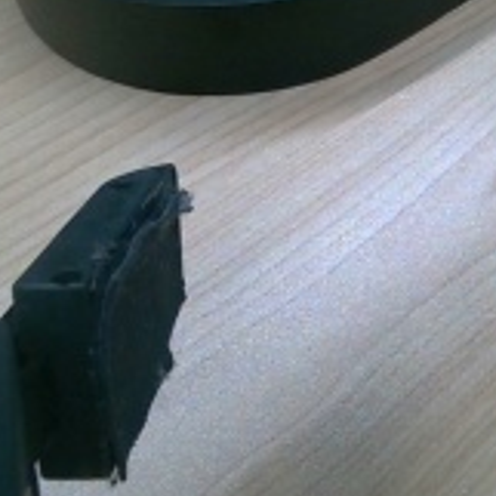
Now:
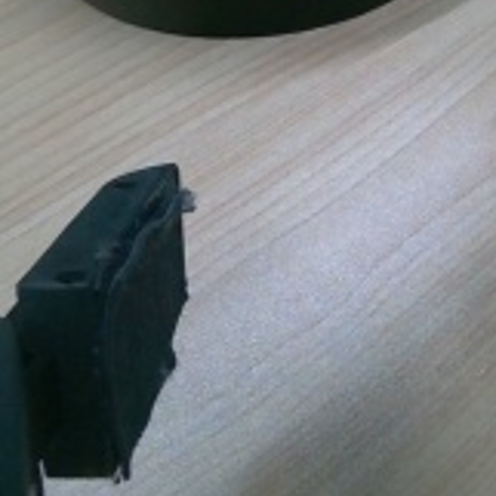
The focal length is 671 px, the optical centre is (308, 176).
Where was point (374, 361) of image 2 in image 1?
[349, 476]
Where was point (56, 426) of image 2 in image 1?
on the gripper
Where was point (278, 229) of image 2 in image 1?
[250, 317]
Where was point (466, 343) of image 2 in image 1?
[449, 456]
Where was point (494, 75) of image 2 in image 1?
[484, 142]
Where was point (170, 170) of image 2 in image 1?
on the gripper
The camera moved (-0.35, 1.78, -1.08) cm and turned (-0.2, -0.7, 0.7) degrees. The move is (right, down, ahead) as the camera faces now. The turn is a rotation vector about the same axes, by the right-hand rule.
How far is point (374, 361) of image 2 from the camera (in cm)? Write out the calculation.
In image 1: (349, 476)
Lens distortion: small
Without the rotation = (349, 476) rotated by (0.2, 0.7, -0.7) degrees = (361, 473)
Disparity in y = 473 - 361 = 112 px
Pixels from centre = 473 - 176 = 297 px
Depth = (focal length × move down - pixels from centre × move ahead) / disparity = (671 × 1.78 - 297 × (-1.08)) / 112 = (1194.38 - (-320.76)) / 112 = 1515.14 / 112 = 13.5 cm
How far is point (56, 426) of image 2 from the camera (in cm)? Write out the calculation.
In image 1: it moves with the camera, so can't triangulate
Depth by eye ≈ 7.2 cm
